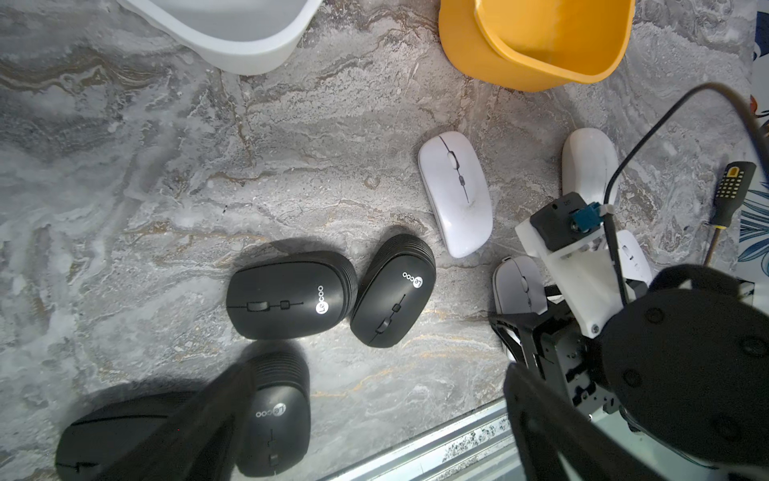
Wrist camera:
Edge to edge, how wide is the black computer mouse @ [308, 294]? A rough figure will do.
6 centimetres
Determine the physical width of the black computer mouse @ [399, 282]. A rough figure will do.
6 centimetres
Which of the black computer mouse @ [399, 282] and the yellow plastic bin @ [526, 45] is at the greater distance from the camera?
the yellow plastic bin
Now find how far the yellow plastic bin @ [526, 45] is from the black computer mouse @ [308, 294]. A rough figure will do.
31 centimetres
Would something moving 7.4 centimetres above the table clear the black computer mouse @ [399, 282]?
yes
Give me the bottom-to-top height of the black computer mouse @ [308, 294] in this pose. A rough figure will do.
3 centimetres
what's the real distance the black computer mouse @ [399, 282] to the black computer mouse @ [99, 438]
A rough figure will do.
22 centimetres
